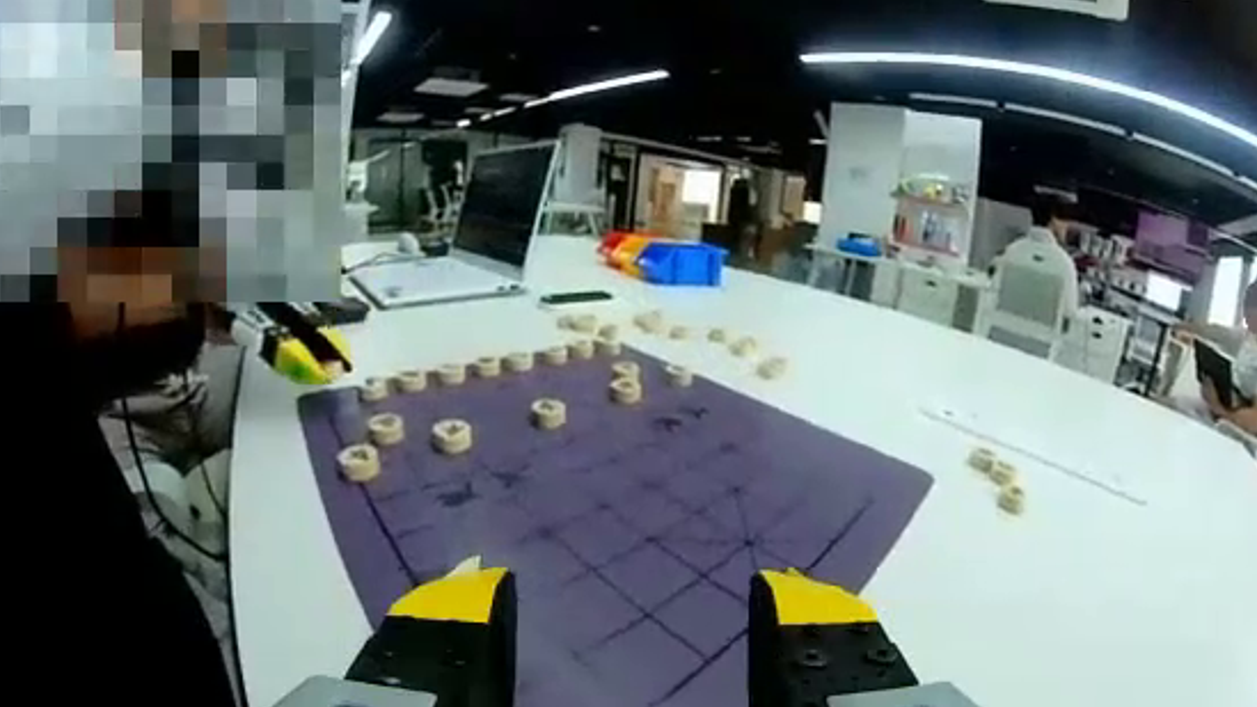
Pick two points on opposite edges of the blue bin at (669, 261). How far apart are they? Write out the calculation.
True size ≈ 18.4 cm
Edges: (637, 263), (722, 263)
Apparent size = 722 − 637 = 85 px
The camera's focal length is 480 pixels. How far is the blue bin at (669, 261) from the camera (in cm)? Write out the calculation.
Distance = focal length × true size / apparent size = 480 × 18.4 / 85 = 103.9 cm
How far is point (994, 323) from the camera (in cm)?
206.9
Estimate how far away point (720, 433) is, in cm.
37.4
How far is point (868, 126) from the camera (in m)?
4.593
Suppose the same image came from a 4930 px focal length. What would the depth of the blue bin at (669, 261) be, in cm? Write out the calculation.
Distance = focal length × true size / apparent size = 4930 × 18.4 / 85 = 1067.2 cm
